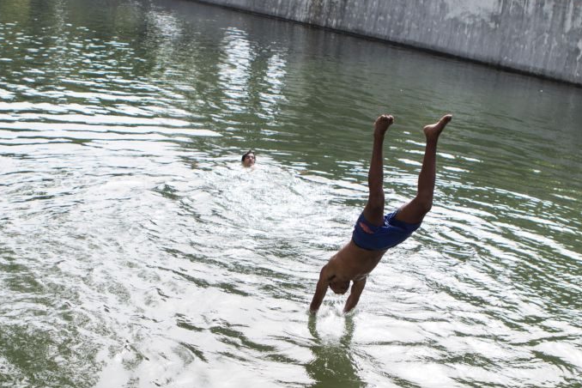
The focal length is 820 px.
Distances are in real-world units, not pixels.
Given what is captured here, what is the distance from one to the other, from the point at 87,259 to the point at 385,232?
3157mm

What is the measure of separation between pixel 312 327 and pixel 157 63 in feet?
46.7

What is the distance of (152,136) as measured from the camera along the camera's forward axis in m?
12.9

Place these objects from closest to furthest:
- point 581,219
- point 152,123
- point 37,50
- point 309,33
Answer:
point 581,219 → point 152,123 → point 37,50 → point 309,33

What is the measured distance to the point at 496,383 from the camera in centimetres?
656

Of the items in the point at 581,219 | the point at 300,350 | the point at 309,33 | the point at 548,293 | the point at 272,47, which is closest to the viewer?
the point at 300,350

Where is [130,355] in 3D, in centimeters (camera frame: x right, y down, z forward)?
(-124, 126, 634)

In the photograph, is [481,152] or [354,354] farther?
[481,152]

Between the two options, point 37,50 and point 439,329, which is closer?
point 439,329

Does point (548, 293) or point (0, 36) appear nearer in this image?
point (548, 293)

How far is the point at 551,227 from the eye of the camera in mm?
10307

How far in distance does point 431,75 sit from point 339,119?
332 inches

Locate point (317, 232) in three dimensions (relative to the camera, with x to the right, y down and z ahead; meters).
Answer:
(0.30, 0.44, 9.41)

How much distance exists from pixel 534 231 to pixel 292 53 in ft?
51.7

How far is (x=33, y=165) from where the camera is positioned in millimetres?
10746

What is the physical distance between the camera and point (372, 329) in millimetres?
7267

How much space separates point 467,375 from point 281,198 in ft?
14.1

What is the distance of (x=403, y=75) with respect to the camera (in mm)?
22372

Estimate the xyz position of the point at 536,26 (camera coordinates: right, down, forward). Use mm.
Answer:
(7476, -5126, 25091)

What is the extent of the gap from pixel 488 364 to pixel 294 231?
124 inches

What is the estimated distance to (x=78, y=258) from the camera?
794 cm

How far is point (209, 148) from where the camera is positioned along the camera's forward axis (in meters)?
12.5

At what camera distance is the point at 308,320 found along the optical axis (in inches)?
286
